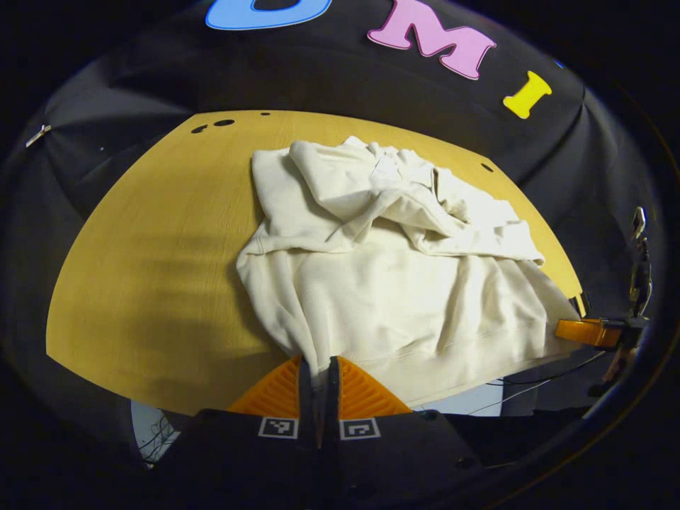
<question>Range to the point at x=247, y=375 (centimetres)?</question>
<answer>That's 14.8 centimetres.</answer>
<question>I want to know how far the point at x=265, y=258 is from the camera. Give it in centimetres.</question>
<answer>The point at x=265, y=258 sits about 21.3 centimetres away.</answer>
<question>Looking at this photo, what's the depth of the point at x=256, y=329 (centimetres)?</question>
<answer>Roughly 17.7 centimetres.</answer>
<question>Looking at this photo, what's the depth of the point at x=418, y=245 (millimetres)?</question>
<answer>The point at x=418, y=245 sits about 266 millimetres away.</answer>
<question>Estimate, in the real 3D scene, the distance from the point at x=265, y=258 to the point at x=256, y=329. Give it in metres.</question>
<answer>~0.078 metres</answer>
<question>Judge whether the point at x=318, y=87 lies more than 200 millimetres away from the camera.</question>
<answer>yep</answer>
